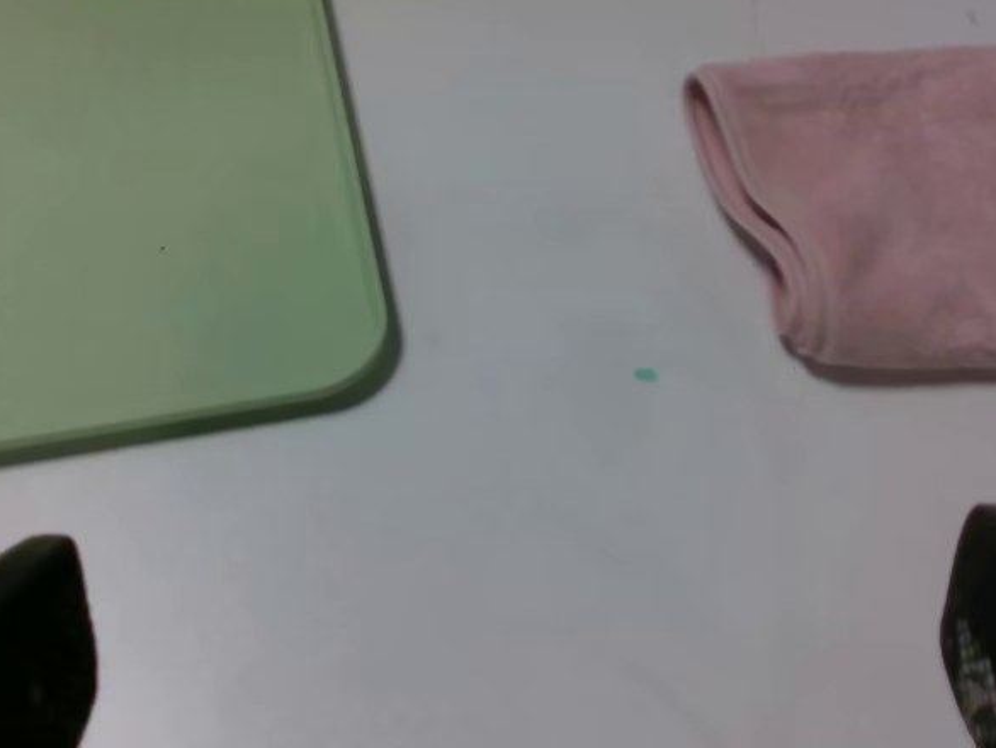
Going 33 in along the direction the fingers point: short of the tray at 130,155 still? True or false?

false

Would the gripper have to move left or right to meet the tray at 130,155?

My answer: left.

